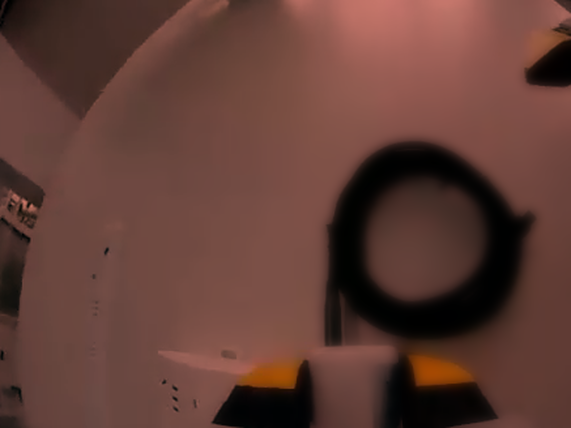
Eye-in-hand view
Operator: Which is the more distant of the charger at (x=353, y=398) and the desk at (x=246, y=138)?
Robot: The desk.
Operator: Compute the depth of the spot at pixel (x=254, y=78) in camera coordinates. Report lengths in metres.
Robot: 0.271 m.
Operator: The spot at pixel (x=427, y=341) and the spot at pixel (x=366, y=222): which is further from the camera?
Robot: The spot at pixel (x=366, y=222).
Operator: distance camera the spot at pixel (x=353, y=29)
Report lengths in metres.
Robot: 0.256 m.
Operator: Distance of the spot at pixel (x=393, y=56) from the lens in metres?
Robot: 0.207 m.
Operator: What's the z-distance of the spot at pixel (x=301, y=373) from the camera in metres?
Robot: 0.091 m.
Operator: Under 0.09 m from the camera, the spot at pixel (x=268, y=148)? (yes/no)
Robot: No.
